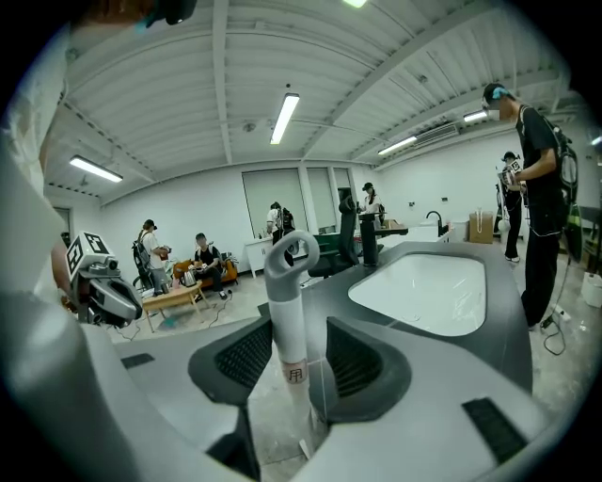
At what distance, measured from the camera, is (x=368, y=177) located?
166.05 inches

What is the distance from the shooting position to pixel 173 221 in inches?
103.71

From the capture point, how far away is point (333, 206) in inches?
162.37

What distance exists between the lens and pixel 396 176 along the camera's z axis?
382.4cm

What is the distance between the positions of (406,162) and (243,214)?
195.34 inches

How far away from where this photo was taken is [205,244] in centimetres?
235.8

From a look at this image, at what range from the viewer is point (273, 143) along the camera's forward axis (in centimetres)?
226.3

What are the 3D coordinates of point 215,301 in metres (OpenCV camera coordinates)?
(-1.396, 0.899, 2.063)

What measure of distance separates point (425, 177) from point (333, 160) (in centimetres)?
273.6

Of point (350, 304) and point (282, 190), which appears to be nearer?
point (350, 304)

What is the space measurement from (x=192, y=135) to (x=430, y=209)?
19.149ft

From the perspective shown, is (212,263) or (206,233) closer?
(212,263)

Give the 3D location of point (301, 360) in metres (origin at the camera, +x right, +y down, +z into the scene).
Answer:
(0.001, 0.081, 0.086)

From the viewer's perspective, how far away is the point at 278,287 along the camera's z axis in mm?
74

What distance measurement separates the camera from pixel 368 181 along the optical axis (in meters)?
4.225

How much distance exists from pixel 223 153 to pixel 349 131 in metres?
2.778

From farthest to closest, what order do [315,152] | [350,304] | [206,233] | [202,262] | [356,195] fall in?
[356,195] → [315,152] → [206,233] → [202,262] → [350,304]

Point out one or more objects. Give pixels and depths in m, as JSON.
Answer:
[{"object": "handle", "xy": [284, 311], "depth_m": 0.076}]
